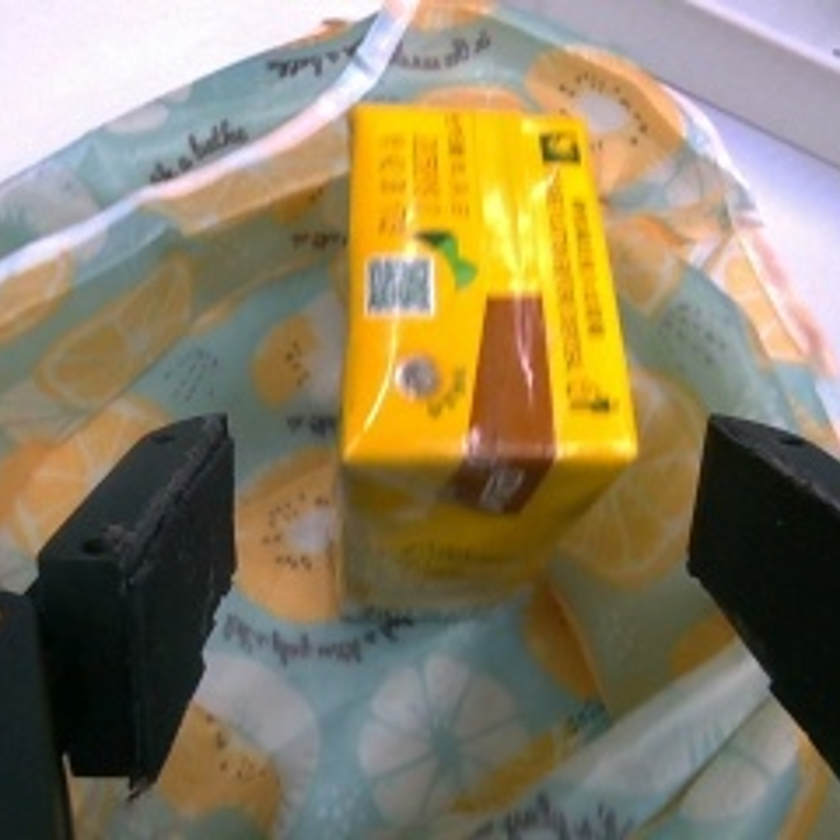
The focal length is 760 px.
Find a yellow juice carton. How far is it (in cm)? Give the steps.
Pixel: (488, 428)
Endpoints: (348, 358), (624, 358)
Span in pixels = 624 - 348 = 276 px
True span ≈ 3.8 cm
Distance = focal length × true span / span in pixels = 760 × 3.8 / 276 = 10.5 cm
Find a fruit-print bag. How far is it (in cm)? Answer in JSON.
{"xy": [106, 302], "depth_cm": 15.9}
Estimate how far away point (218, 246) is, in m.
0.188
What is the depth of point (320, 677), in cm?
18.6
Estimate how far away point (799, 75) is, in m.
0.248
